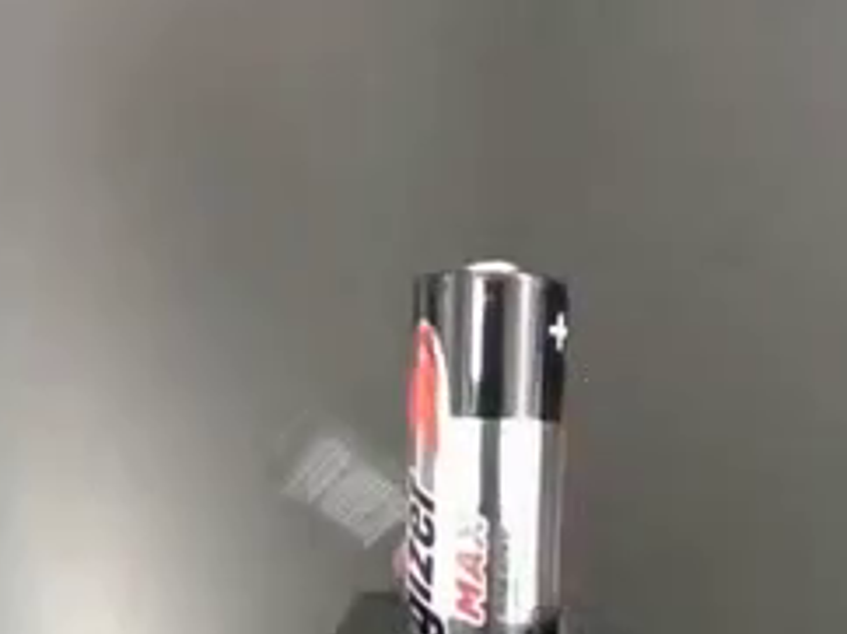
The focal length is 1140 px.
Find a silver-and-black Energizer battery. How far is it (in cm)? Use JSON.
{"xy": [491, 309], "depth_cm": 10.6}
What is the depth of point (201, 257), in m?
0.26
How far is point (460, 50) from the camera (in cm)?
26.9
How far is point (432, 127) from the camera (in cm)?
26.5
